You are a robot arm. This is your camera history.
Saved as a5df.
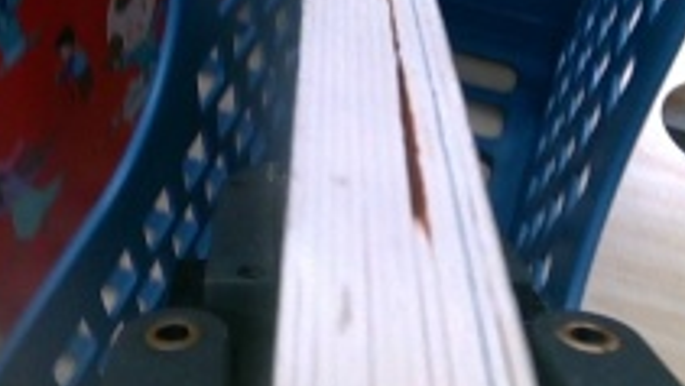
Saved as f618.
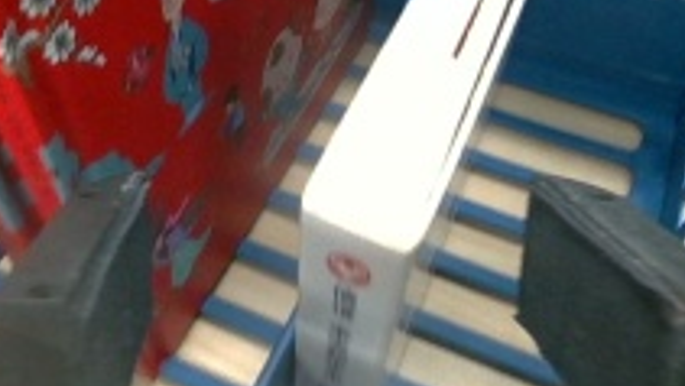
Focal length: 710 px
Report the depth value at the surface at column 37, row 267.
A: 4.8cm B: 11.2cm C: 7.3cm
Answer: C: 7.3cm
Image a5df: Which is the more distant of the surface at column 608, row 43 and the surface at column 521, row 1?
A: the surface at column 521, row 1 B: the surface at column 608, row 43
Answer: A: the surface at column 521, row 1
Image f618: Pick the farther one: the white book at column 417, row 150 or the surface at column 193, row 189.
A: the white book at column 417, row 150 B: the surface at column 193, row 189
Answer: B: the surface at column 193, row 189
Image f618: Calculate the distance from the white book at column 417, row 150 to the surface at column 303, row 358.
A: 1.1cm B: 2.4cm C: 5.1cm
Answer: C: 5.1cm
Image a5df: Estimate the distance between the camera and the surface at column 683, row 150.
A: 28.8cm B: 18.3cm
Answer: A: 28.8cm
